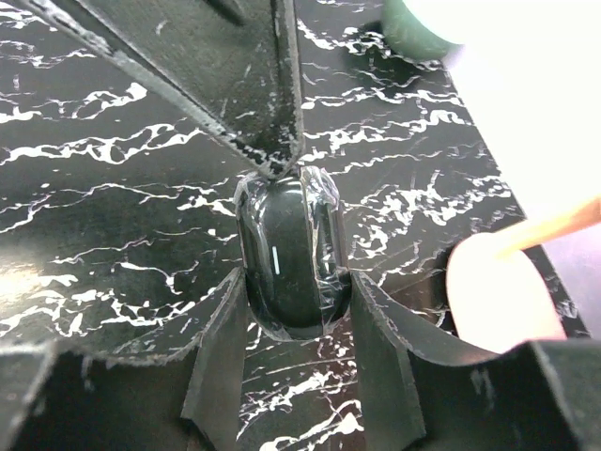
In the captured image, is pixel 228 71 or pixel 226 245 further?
pixel 226 245

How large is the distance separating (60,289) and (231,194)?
0.526 ft

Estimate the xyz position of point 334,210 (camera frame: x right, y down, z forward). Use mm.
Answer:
(11, -7, 134)

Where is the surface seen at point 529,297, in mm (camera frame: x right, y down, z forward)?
(288, 87, 467)

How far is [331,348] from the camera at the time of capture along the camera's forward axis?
8.3 cm

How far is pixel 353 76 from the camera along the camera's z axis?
0.515m

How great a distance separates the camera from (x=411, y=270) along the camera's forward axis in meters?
0.429

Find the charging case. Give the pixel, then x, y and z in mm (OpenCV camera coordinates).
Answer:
(286, 254), at (-6, 8, 127)

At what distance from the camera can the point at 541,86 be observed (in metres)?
0.538

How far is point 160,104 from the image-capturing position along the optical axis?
0.356 m

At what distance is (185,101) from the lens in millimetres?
79

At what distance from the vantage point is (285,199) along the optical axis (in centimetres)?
12.6

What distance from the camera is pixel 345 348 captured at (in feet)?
0.238

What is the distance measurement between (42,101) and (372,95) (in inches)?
15.37

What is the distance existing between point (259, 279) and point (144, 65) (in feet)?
0.257

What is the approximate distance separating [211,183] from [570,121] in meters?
0.509

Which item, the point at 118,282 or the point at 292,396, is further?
the point at 292,396
